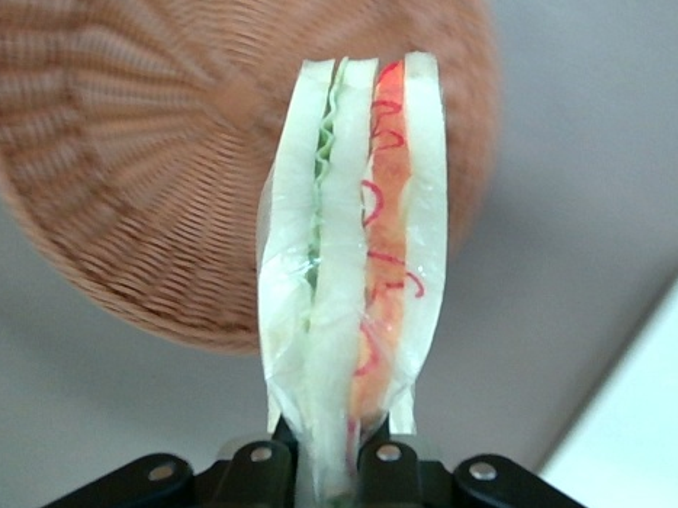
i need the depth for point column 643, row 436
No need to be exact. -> 38 cm
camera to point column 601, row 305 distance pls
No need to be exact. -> 36 cm
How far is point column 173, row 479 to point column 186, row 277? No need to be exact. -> 27 cm
